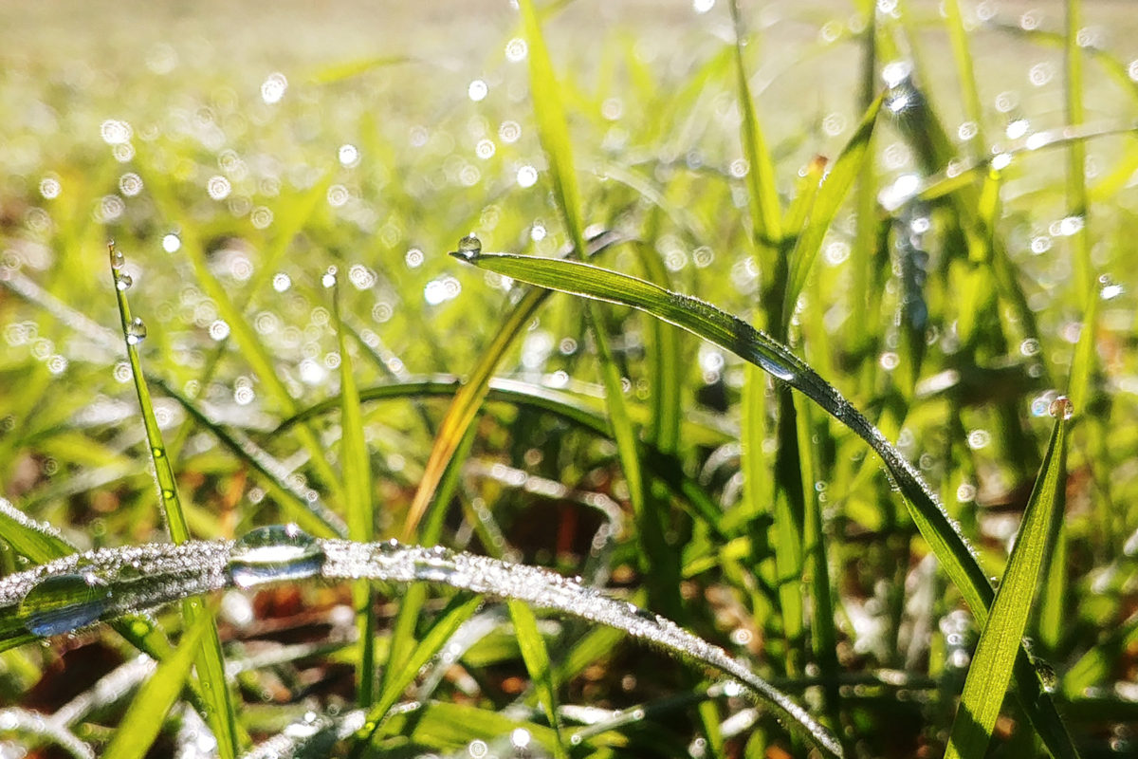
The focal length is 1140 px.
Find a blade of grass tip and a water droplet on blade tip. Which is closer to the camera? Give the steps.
Blade of grass tip: pixel (357, 496), depth ≈ 8.0 cm
Water droplet on blade tip: pixel (63, 603), depth ≈ 5.7 cm
Depths: 5.7 < 8.0
Closer: water droplet on blade tip
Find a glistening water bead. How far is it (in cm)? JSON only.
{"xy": [274, 555], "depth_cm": 6.1}
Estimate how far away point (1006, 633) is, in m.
0.063
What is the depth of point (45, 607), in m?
0.057
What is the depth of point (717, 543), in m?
0.092
